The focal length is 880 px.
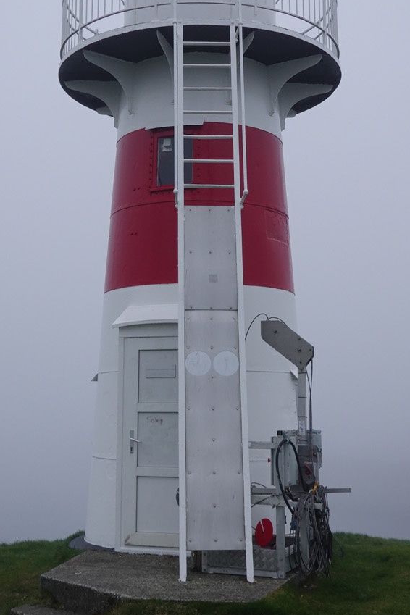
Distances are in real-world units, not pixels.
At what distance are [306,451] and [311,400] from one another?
79 cm

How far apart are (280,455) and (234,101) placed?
4507 mm

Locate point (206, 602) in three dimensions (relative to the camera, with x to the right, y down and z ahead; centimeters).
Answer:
(1, 295, 911)

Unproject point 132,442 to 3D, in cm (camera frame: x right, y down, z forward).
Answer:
(-98, 181, 1206)

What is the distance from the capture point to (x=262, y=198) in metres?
12.7

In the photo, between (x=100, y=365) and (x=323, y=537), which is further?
(x=100, y=365)

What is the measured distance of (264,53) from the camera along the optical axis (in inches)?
501

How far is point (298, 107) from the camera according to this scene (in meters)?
14.6

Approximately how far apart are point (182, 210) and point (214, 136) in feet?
3.33

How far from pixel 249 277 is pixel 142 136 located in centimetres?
267

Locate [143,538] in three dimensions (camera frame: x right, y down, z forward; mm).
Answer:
(-820, 3057, 11978)

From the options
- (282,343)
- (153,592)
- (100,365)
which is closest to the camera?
(153,592)

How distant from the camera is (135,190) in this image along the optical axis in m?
12.8

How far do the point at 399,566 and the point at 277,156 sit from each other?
6060 millimetres

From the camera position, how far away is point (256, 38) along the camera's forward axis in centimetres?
1222

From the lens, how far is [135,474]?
39.5 ft

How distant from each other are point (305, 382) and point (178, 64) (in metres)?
4.47

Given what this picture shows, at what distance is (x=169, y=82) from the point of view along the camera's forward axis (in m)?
12.6

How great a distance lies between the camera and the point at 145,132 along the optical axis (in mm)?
12791

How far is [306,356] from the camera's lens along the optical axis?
11270 mm

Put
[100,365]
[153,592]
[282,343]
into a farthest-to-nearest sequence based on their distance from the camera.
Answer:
[100,365] > [282,343] > [153,592]

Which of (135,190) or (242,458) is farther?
(135,190)

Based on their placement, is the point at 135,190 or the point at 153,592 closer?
the point at 153,592
